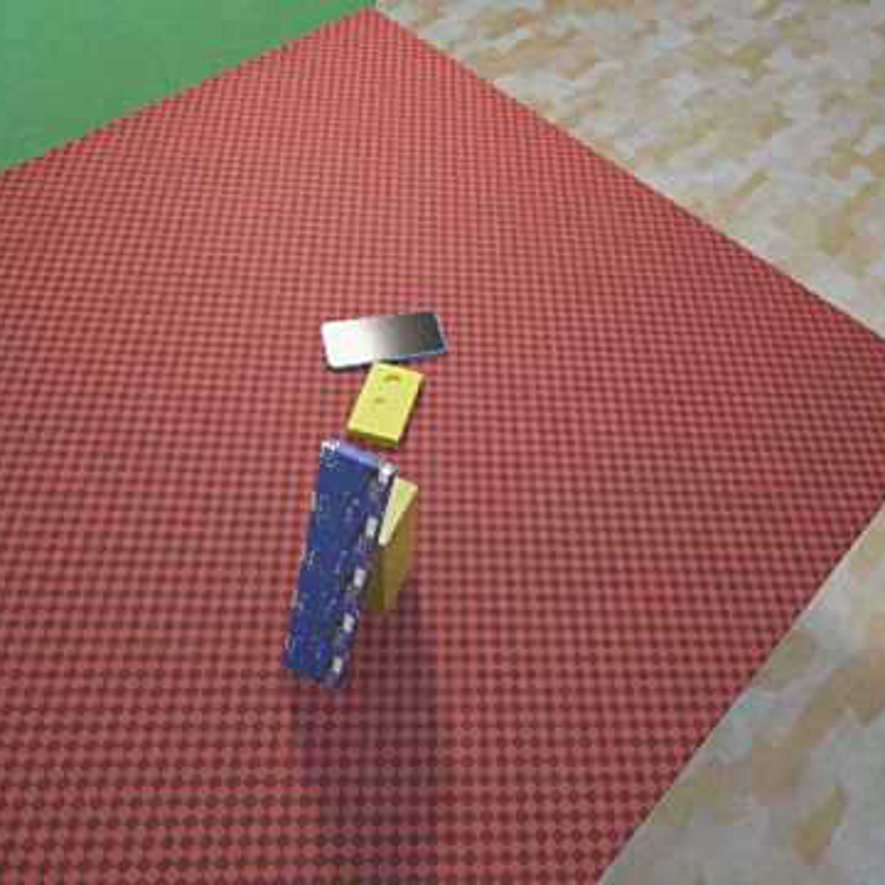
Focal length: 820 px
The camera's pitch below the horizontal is 57 deg.
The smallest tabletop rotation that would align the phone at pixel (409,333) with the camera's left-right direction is 13 deg.
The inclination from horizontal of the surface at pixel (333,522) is 65 deg.
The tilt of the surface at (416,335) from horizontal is 0 deg.
